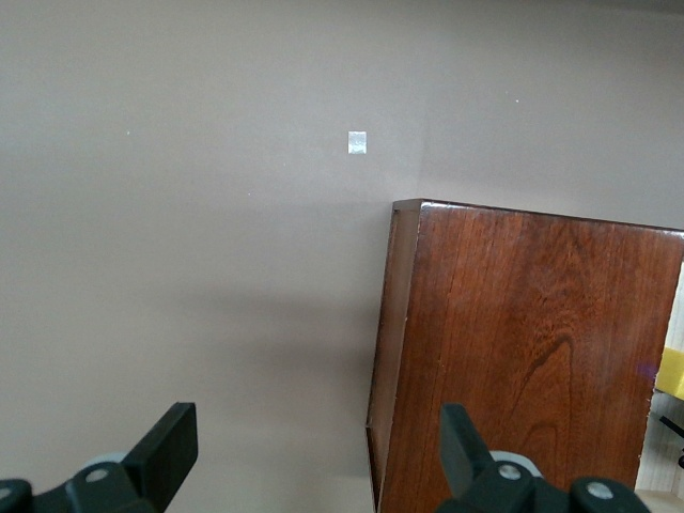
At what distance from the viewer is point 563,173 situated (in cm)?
58.5

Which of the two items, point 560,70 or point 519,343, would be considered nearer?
point 519,343

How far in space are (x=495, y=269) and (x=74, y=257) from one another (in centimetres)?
56.3

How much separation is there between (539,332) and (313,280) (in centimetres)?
31.0

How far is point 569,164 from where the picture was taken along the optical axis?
1.915 feet

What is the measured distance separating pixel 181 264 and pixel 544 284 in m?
0.468

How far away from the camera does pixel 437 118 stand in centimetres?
57.2

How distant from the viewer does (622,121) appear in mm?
578

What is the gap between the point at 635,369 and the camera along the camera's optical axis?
40.0cm

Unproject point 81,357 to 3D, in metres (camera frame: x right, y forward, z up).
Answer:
(-0.388, 0.604, -0.142)

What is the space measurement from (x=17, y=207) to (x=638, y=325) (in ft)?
2.542

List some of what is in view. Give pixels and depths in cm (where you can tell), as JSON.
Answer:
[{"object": "box", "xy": [525, 354], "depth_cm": 39.7}, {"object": "block", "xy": [671, 369]}]

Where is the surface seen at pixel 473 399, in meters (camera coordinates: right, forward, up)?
(0.125, 0.401, -0.134)

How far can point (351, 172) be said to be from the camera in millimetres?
578

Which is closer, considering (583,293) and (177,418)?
(177,418)

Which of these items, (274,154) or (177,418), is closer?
(177,418)

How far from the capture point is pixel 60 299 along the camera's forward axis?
23.33 inches

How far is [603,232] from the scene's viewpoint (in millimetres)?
384
